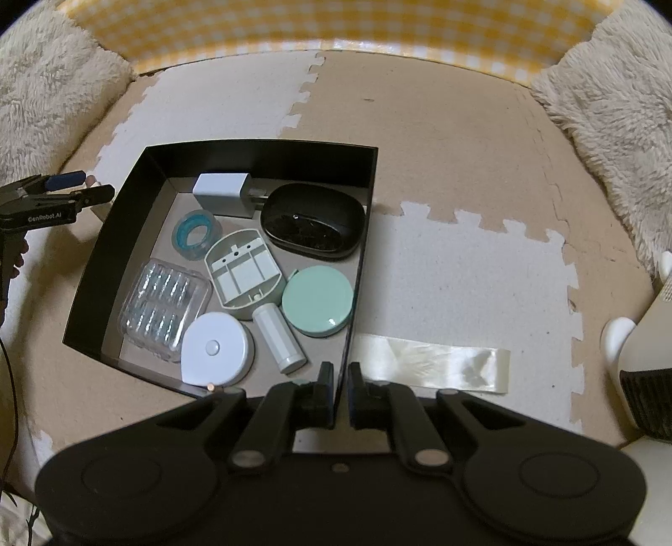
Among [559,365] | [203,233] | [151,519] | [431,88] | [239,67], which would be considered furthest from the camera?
[239,67]

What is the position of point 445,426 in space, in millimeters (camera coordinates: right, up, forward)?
(28, -36, 75)

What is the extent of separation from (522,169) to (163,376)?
0.388 m

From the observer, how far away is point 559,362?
0.207 meters

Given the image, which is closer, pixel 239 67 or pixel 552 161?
pixel 552 161

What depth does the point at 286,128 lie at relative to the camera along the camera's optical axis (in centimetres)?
29.9

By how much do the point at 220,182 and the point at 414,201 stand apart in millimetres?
165

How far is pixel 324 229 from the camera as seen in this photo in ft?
0.721

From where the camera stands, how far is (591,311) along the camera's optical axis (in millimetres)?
220

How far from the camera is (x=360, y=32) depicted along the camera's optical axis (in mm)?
331

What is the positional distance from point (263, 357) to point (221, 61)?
463 millimetres

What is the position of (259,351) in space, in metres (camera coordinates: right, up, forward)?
(-0.059, -0.042, 0.212)

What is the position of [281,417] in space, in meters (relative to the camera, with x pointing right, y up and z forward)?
(-0.015, -0.031, 0.073)

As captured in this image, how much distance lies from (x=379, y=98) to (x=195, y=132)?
0.222m

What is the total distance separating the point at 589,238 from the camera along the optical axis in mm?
246

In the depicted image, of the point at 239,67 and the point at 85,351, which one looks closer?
the point at 85,351

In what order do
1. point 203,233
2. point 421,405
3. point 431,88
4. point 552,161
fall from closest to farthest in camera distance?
point 421,405 → point 203,233 → point 552,161 → point 431,88

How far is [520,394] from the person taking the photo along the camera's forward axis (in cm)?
20.1

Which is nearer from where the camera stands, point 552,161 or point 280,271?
point 280,271

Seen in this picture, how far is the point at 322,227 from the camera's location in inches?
8.65

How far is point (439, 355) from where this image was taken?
0.693 ft

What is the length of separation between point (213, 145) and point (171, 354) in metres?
0.163

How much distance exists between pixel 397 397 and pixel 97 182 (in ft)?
1.302
